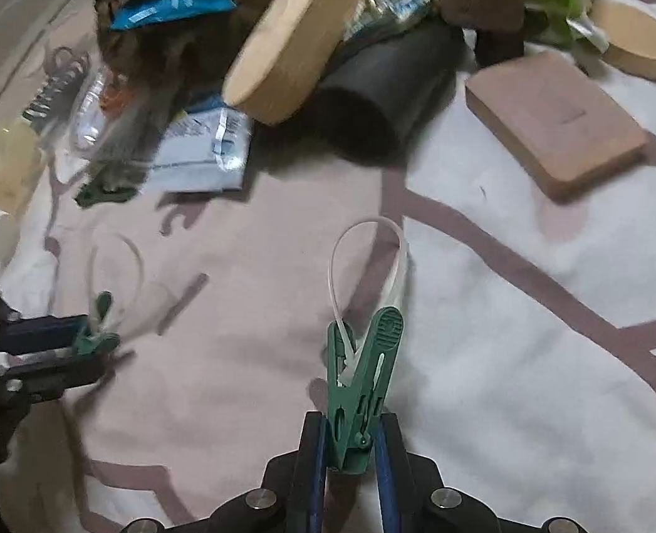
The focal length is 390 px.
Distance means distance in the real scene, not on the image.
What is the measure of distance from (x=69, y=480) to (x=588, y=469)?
0.256 meters

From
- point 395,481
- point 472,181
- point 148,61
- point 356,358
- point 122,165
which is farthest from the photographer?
point 122,165

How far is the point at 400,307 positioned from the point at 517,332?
0.149 feet

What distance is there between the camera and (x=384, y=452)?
3.52 inches

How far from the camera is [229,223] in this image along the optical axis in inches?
7.41

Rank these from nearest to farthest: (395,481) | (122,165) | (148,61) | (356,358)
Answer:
(395,481) → (356,358) → (148,61) → (122,165)

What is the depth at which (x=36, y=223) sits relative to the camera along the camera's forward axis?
0.924ft

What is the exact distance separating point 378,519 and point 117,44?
27.3 centimetres

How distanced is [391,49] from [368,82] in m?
0.029

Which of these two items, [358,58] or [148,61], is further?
[148,61]

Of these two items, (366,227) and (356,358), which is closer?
(356,358)

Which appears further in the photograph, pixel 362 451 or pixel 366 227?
pixel 366 227

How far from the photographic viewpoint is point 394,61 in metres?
0.154

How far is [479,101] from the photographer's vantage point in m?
0.160

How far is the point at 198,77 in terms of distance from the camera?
0.627ft

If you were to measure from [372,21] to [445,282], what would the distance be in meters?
0.123

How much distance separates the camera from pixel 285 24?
15.0cm

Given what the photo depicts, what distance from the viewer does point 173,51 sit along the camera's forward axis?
174 mm

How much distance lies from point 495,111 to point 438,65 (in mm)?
39

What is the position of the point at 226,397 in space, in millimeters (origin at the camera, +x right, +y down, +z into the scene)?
(-44, 54, 153)

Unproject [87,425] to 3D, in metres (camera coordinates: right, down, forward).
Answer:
(-0.135, 0.081, 0.171)

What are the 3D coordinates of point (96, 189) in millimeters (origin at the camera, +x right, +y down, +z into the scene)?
(-160, -59, 232)

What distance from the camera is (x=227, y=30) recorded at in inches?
6.76
